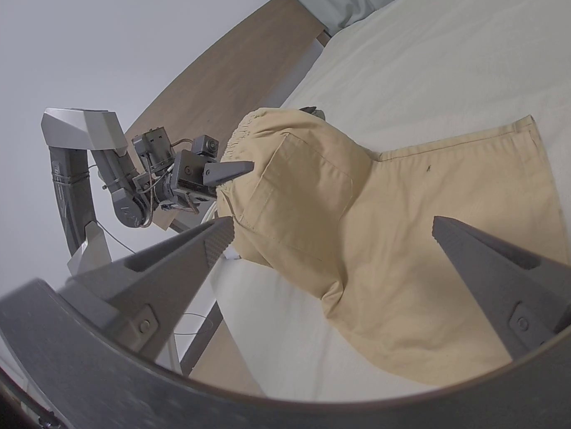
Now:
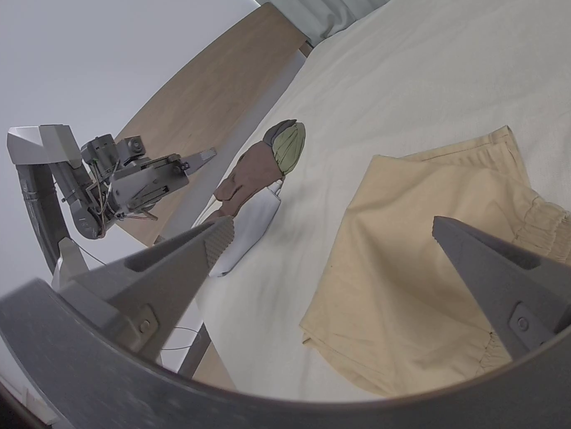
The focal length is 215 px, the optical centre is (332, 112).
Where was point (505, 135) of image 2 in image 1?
[529, 124]
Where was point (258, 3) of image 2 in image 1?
out of view
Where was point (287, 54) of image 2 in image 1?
[305, 43]
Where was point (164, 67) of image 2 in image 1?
[183, 54]
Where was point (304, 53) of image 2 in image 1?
[322, 42]
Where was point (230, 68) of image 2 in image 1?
[248, 55]
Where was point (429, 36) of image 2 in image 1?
[451, 27]
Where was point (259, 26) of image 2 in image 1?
[278, 14]
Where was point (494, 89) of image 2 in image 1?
[518, 80]
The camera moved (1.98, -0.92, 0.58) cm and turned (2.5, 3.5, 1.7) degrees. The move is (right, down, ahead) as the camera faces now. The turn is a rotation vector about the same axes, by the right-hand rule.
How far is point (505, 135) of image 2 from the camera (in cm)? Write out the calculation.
Match in image 1: (529, 124)
Lens distortion: too large to triangulate
Depth ≈ 19.5 cm
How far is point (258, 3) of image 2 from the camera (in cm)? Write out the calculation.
Match in image 1: out of view, so can't triangulate
Depth ≈ 135.3 cm
